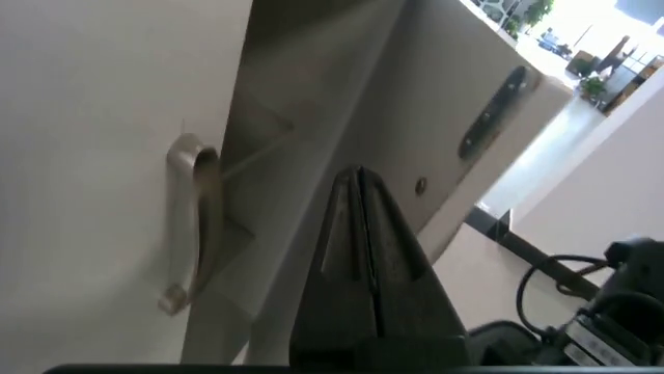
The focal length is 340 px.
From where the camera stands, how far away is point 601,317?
23.4 centimetres

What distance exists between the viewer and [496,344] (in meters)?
0.290

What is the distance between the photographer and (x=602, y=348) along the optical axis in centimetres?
22.0

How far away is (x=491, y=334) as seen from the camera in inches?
11.85

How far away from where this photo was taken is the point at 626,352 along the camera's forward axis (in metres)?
0.215

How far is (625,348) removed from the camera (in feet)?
0.715

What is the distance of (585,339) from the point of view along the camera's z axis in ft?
0.739
